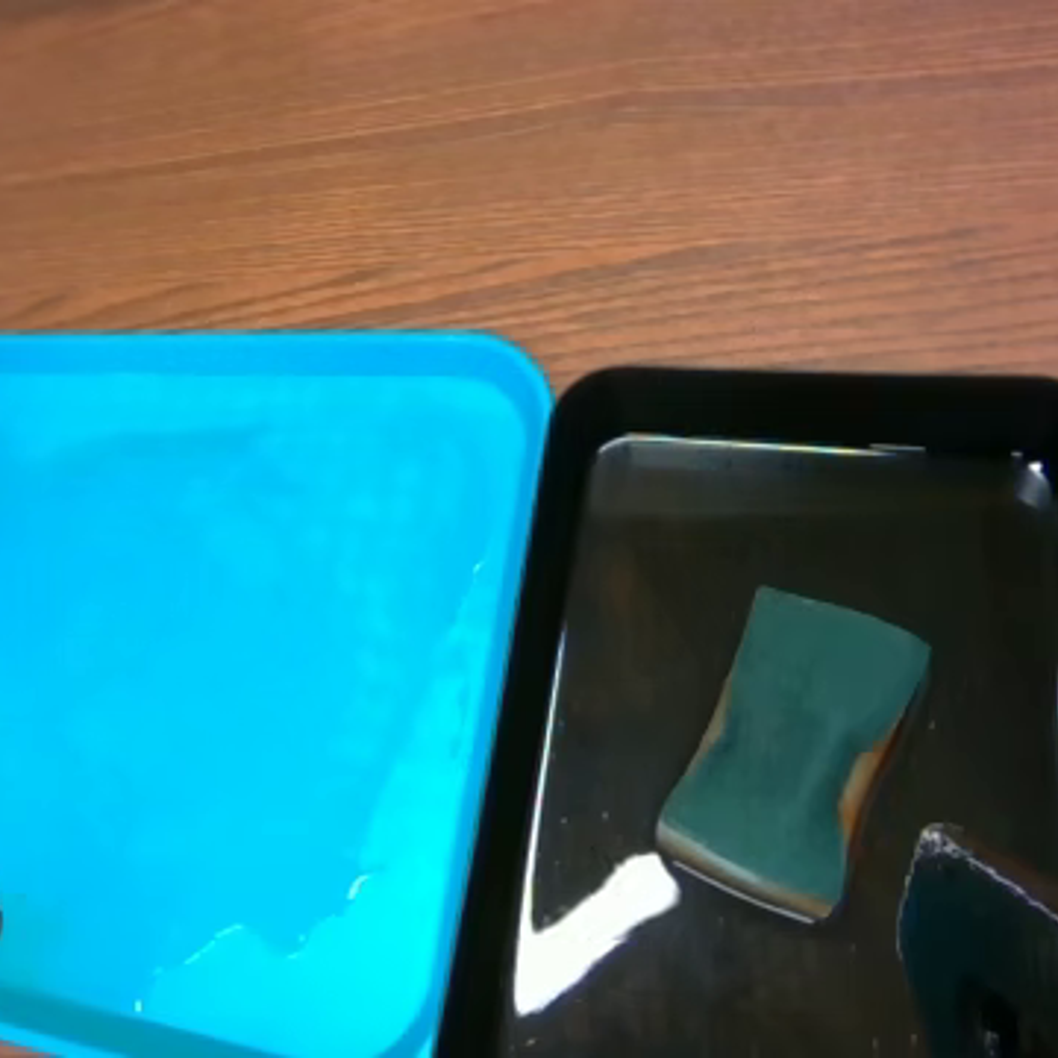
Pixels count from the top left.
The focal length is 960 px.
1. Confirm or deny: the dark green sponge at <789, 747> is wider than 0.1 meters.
no
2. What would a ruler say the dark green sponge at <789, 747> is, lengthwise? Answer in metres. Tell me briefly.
Approximately 0.096 meters.
